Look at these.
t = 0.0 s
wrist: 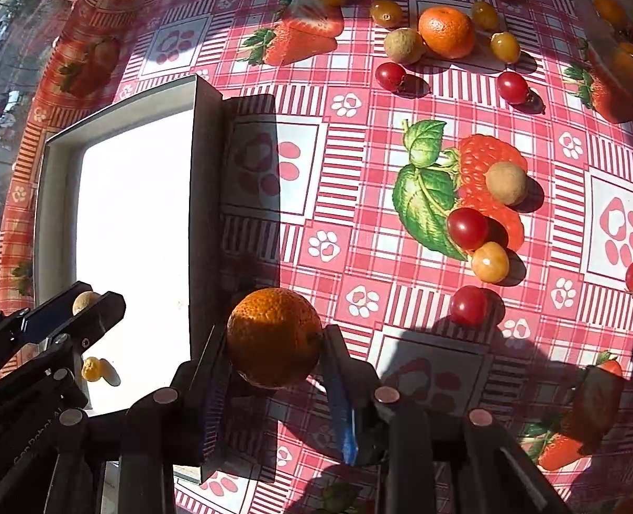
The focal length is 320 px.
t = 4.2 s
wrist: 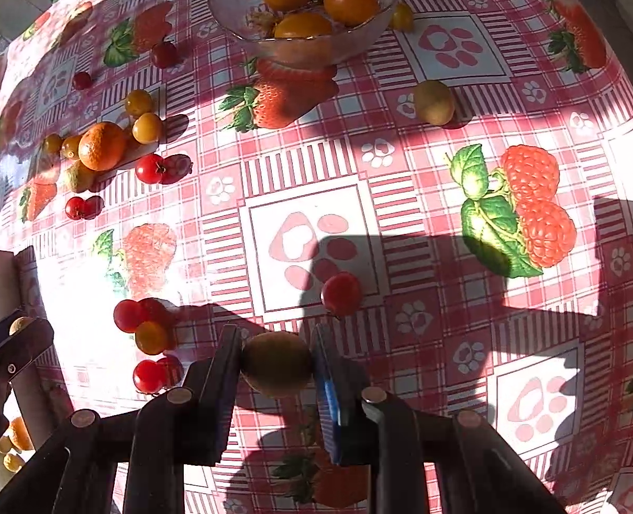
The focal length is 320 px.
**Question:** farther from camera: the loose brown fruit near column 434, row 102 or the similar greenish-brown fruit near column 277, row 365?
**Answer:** the loose brown fruit

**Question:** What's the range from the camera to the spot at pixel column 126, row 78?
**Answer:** 218 millimetres

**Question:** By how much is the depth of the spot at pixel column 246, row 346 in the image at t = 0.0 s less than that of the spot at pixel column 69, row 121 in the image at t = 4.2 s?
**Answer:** 123 millimetres

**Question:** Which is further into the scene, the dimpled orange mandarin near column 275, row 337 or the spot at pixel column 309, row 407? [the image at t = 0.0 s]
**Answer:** the spot at pixel column 309, row 407

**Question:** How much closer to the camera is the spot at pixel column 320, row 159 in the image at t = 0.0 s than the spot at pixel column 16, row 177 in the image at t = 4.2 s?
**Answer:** 36 millimetres

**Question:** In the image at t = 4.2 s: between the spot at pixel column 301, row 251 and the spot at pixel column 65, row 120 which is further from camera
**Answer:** the spot at pixel column 65, row 120

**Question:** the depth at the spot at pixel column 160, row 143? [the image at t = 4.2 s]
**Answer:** 204 millimetres

